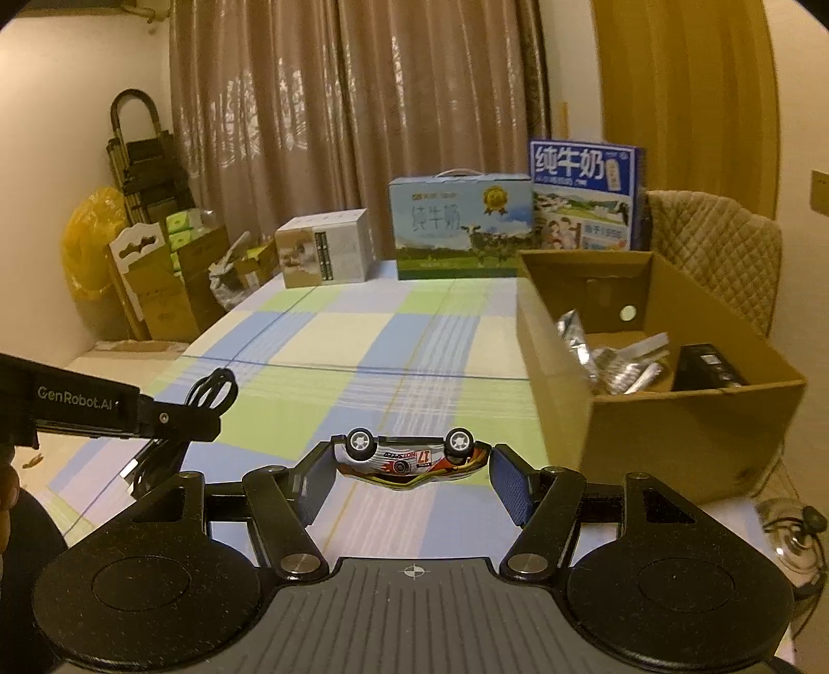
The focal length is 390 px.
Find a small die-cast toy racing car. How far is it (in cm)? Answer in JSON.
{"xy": [392, 462], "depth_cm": 12.9}
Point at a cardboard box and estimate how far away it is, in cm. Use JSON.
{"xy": [456, 225], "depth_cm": 70.4}
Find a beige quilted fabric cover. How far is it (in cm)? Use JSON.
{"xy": [729, 249], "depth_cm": 62.5}
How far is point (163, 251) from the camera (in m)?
1.28
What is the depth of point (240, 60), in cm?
129.6
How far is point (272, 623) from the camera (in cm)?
4.2
